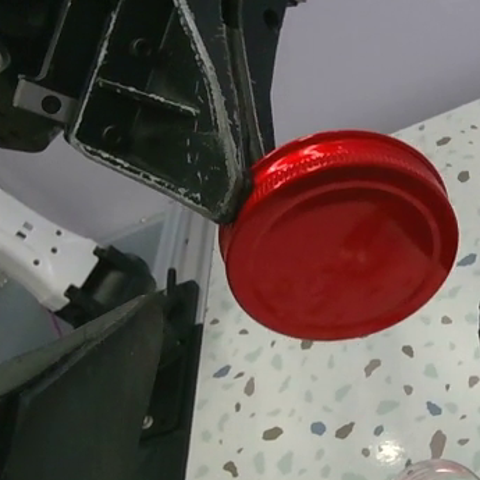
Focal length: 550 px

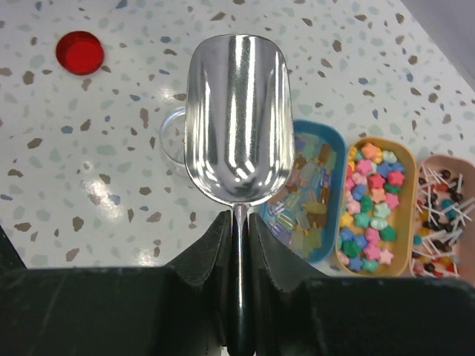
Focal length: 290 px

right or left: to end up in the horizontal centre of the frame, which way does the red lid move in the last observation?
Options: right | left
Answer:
right
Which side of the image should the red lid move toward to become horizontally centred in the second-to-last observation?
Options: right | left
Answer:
left
